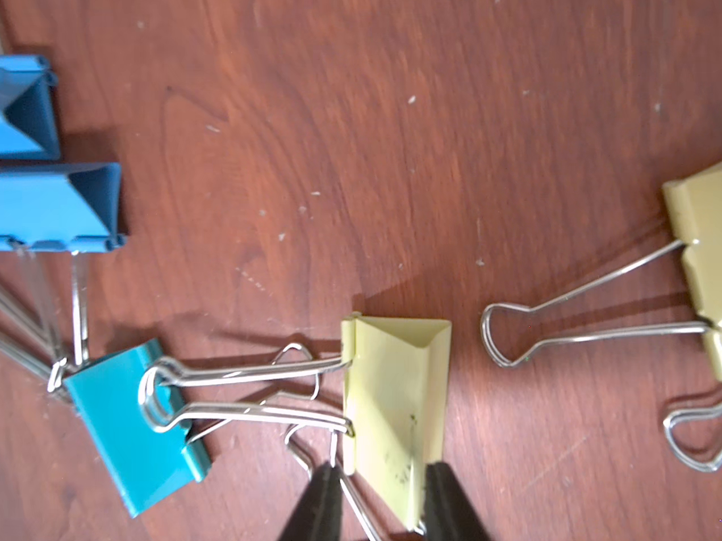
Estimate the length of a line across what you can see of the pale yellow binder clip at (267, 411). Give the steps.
Real size: about 10.3 cm
Edges: (140, 402), (443, 425)
Size in pixels = sqrt((443 - 140)^2 + (425 - 402)^2) = 304 px
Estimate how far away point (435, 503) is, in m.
0.085
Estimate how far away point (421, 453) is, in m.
0.108
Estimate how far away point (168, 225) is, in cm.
12.7
